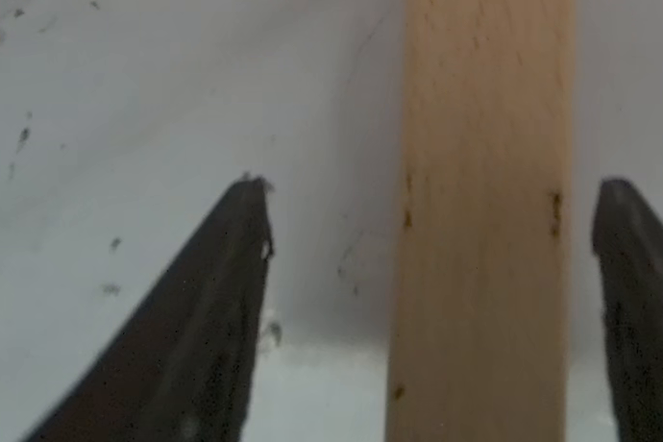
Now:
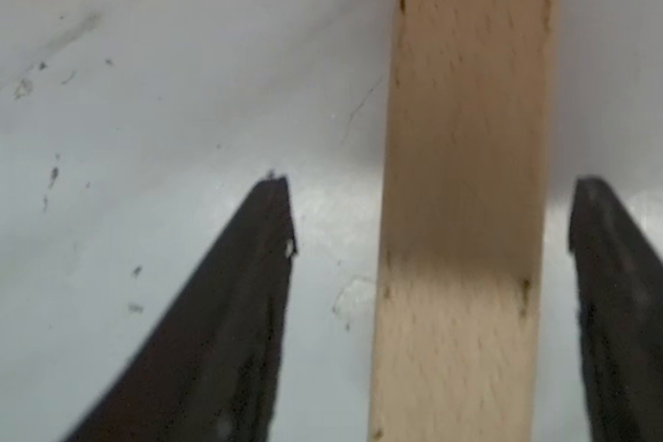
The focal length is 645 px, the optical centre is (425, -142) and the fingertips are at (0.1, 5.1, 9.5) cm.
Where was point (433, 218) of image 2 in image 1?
[456, 131]
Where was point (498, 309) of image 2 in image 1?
[527, 230]
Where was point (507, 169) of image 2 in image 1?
[533, 73]
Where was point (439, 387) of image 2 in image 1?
[465, 328]
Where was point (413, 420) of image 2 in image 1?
[436, 370]
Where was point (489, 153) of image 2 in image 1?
[513, 56]
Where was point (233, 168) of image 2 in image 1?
[227, 119]
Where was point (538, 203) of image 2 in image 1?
[565, 109]
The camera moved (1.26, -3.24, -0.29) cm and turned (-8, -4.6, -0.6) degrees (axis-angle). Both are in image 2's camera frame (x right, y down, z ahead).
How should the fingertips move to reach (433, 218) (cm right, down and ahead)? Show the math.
In image 1: (456, 131)
Lens distortion: small
With the camera's turn undone = (456, 131) rotated by (8, 4.6, 0.6) degrees = (503, 32)
Shift in y = 32 - 218 = -186 px
Pixels from centre = 32 - (-142) = 174 px
Depth = (focal length · move down - pixels from centre · move ahead) / shift = (645 · (-3.24) - 174 · (-0.29)) / (-186) = (-2089.8 - (-50.46)) / (-186) = -2039.34 / (-186) = 11.0 cm
Right of the camera ≈ 0.1 cm
Down from the camera ≈ 5.7 cm
Offset = (right, down, depth) - fingertips = (0.1, 5.7, 11.0) - (0.1, 5.1, 9.5) = (0.0, 0.6, 1.5) cm
Between the fingers? maybe
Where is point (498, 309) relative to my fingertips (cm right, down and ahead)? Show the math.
In image 1: (527, 230)
Lens distortion: small
With the camera's turn undone = (527, 230) rotated by (8, 4.6, 0.6) degrees = (569, 124)
Shift in y = 124 - 309 = -185 px
Pixels from centre = 124 - (-142) = 266 px
Depth = (focal length · move down - pixels from centre · move ahead) / shift = (645 · (-3.24) - 266 · (-0.29)) / (-185) = (-2089.8 - (-77.14)) / (-185) = -2012.66 / (-185) = 10.9 cm
Right of the camera ≈ 1.2 cm
Down from the camera ≈ 7.1 cm
Offset = (right, down, depth) - fingertips = (1.2, 7.1, 10.9) - (0.1, 5.1, 9.5) = (1.1, 2.0, 1.4) cm
Between the fingers? no
